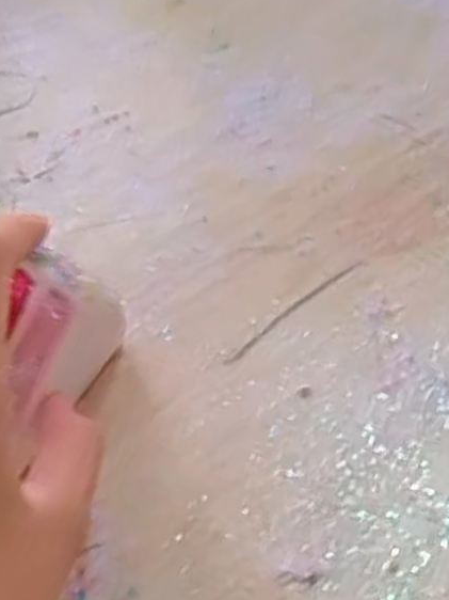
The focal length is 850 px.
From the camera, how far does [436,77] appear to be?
0.409m

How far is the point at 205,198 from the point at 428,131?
11.0cm

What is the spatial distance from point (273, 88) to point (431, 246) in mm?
126

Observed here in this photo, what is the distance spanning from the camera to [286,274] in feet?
1.125

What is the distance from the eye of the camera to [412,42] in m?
0.436

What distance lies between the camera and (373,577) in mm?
264

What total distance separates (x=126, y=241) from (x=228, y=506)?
0.128 meters

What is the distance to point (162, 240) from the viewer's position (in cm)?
36.0

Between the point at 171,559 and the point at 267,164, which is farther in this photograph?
the point at 267,164

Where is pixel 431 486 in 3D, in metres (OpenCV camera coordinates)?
(0.067, 0.060, 0.281)

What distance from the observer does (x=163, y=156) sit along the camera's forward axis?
391mm

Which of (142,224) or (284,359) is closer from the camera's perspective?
(284,359)

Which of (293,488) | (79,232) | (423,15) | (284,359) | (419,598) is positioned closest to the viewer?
(419,598)

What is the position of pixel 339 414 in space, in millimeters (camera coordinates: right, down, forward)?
(40, 40, 301)

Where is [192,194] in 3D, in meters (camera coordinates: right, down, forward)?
(-0.014, -0.047, 0.374)

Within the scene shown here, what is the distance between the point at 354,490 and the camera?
28.2cm

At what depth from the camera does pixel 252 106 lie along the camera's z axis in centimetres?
41.1

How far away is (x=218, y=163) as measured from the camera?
15.23 inches

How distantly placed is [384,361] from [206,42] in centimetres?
22.0

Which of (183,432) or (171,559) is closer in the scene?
(171,559)

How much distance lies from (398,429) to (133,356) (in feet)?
0.333

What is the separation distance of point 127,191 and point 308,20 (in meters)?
0.156

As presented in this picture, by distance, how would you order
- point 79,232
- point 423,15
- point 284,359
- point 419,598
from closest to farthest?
point 419,598, point 284,359, point 79,232, point 423,15
